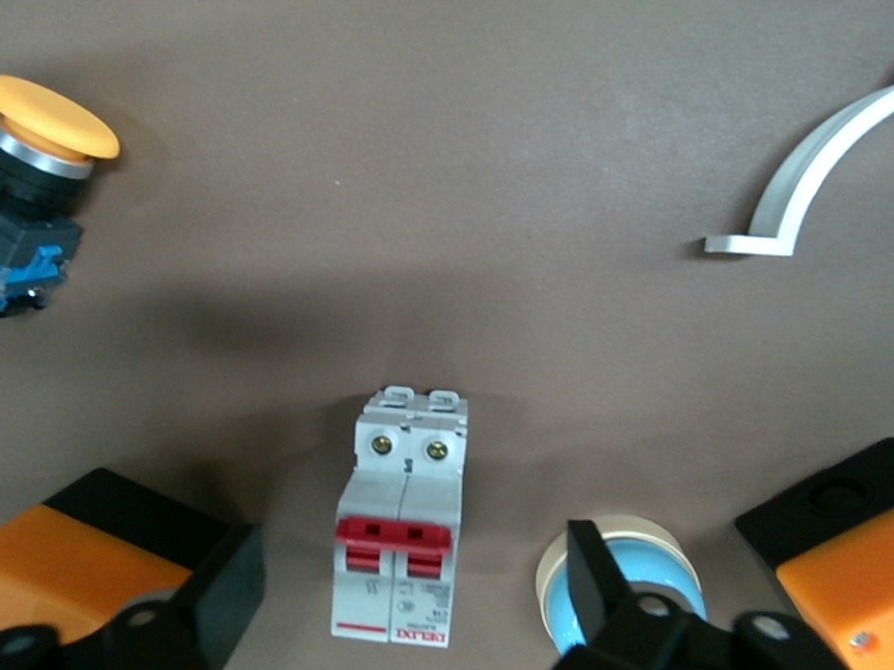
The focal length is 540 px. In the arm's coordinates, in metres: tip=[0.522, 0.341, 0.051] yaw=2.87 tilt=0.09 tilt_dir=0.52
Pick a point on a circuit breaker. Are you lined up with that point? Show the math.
Circuit breaker: at (401, 524)
Spot straight below the gripper: (414, 533)
Offset right in the picture ≈ -0.002 m
Offset up in the picture ≈ 0.010 m
Picture right, in the arm's axes = (cos(yaw), sin(yaw)) = (cos(2.87), sin(2.87)) = (-0.963, 0.268)
Picture up, in the arm's axes = (-sin(yaw), cos(yaw)) = (-0.268, -0.963)
Move = offset right · picture right + offset up · picture up = -0.002 · (-0.963, 0.268) + 0.010 · (-0.268, -0.963) = (-0.001, -0.010) m
New position = tip + move = (0.522, 0.341) + (-0.001, -0.010) = (0.521, 0.331) m
Distance to move = √((-0.001)² + (-0.010)²) = 0.010 m
Lined up (within 0.02 m)? 0.010 < 0.02, so yes
